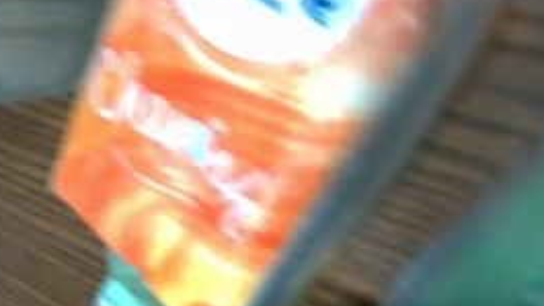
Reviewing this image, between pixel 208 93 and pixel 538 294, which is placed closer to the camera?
pixel 538 294

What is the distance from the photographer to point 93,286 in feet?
0.566

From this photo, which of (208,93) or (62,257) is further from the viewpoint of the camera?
(62,257)

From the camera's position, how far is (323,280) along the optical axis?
132 mm

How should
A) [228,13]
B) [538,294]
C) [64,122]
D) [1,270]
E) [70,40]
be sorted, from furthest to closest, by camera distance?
[1,270] > [64,122] > [70,40] > [228,13] > [538,294]

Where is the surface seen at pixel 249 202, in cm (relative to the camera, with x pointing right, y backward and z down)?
(-0.4, -10.6, 0.8)

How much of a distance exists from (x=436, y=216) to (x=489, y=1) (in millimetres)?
36

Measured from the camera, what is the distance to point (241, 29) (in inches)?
3.96

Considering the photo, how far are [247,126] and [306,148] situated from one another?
1.1 centimetres

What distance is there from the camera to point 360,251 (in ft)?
0.414

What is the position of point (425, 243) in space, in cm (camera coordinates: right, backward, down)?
(2.7, -11.9, 1.6)

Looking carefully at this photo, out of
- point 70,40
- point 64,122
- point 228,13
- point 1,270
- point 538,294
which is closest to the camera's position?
point 538,294

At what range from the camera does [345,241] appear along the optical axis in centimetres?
12.8

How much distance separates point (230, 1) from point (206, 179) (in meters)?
0.029

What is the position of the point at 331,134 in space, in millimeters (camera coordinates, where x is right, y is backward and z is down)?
(8, -96, -2)

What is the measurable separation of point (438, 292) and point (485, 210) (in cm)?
2.8

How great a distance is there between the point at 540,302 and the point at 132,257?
7.2cm

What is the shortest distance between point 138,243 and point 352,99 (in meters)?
0.051

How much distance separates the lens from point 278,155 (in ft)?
0.333

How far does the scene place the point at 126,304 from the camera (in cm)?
13.4

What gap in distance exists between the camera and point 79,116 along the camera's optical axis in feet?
0.411

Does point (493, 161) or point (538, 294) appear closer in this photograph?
point (538, 294)

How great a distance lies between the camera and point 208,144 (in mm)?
109
